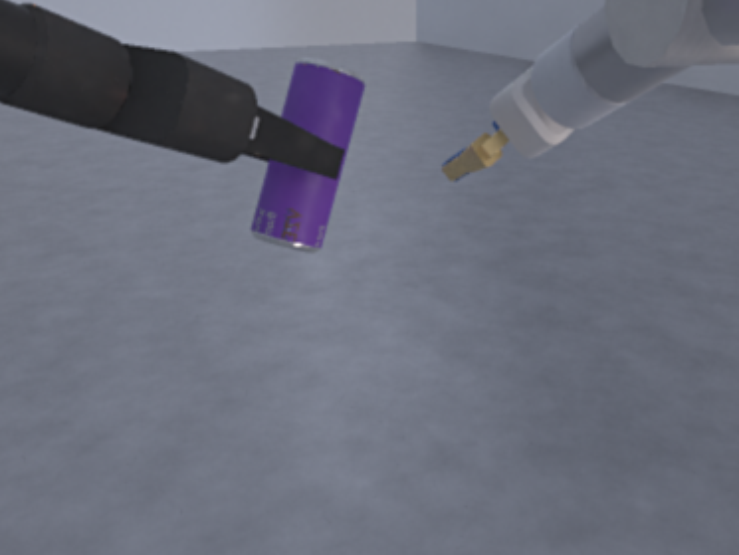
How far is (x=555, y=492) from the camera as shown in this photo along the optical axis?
67.3cm

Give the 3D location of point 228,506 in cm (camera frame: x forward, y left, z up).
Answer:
(67.5, 12.7, -20.7)

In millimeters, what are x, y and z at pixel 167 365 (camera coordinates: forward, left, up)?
(913, 247, -107)

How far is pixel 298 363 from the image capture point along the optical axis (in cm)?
90.7

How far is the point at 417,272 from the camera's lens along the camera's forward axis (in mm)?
1164

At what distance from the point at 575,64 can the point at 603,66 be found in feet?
0.065

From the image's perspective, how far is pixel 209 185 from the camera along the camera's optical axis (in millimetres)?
1651

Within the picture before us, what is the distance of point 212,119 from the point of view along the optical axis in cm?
37.2

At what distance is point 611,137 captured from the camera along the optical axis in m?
2.064

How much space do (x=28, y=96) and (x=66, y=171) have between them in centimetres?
154.8

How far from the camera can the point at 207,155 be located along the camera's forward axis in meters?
0.388

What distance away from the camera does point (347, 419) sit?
79.4 centimetres
